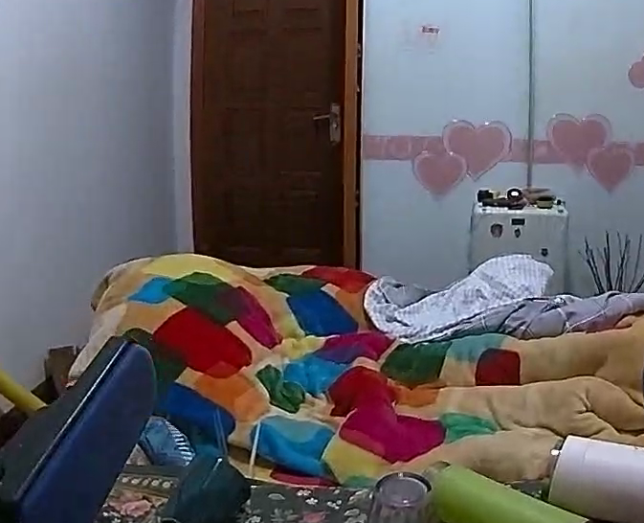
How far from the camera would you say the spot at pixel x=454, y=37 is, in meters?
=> ~2.267 m.
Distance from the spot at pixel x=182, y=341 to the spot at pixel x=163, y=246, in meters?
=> ~2.112 m.
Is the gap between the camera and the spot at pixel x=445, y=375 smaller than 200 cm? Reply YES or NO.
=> YES.
